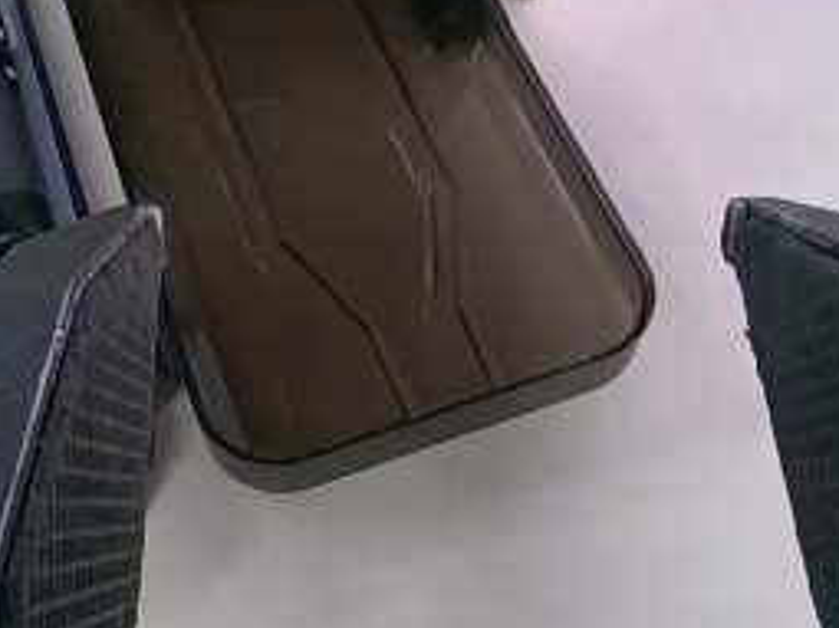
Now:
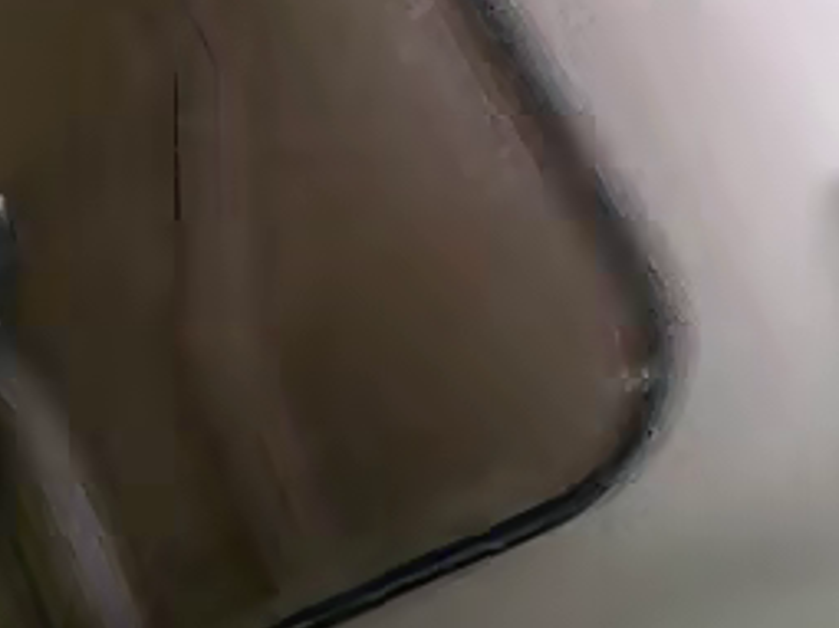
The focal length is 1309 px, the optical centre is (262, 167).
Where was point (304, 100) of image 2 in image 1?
[463, 217]
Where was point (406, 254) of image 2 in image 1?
[507, 280]
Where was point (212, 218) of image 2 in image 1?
[423, 262]
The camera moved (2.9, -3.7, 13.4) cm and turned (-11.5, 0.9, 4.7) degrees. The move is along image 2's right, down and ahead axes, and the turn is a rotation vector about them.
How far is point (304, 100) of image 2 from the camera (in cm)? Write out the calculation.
Same point in image 1: (463, 217)
Lens distortion: small
Without the rotation = (463, 217) rotated by (11.5, -0.9, -4.7) degrees = (437, -63)
Parallax in y = -63 - 100 = -163 px
Pixels from centre = -63 - 167 = -230 px
Depth = (focal length * move down - pixels from centre * move ahead) / parallax = (1309 * (-3.7) - (-230) * 13.4) / (-163) = (-4843.3 - (-3082)) / (-163) = -1761.3 / (-163) = 10.8 cm
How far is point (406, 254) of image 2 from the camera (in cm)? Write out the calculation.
Same point in image 1: (507, 280)
Lens distortion: small
Without the rotation = (507, 280) rotated by (11.5, -0.9, -4.7) degrees = (484, -3)
Parallax in y = -3 - 254 = -257 px
Pixels from centre = -3 - 167 = -170 px
Depth = (focal length * move down - pixels from centre * move ahead) / parallax = (1309 * (-3.7) - (-170) * 13.4) / (-257) = (-4843.3 - (-2278)) / (-257) = -2565.3 / (-257) = 10.0 cm
